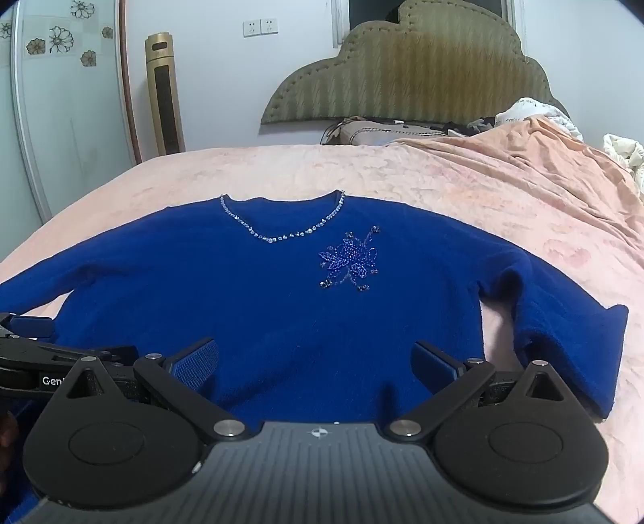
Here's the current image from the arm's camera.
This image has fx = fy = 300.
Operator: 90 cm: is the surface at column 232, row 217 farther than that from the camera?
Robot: No.
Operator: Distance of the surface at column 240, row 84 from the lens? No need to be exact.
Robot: 129 cm.
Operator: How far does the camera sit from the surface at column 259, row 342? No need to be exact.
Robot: 21 cm.
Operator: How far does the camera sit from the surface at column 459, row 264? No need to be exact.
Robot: 28 cm.
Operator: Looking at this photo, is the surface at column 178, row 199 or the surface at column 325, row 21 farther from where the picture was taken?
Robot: The surface at column 325, row 21.
